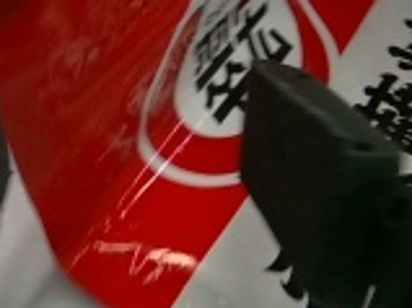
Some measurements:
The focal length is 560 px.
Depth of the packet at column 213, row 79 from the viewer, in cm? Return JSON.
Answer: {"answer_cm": 16.3}
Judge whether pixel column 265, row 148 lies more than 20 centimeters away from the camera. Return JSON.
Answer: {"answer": false}
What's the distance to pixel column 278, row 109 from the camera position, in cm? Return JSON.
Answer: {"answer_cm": 9.9}
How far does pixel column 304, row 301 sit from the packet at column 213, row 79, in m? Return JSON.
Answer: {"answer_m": 0.064}
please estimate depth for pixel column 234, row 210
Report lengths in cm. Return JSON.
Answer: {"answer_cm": 14.4}
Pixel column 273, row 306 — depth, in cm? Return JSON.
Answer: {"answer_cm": 13.4}
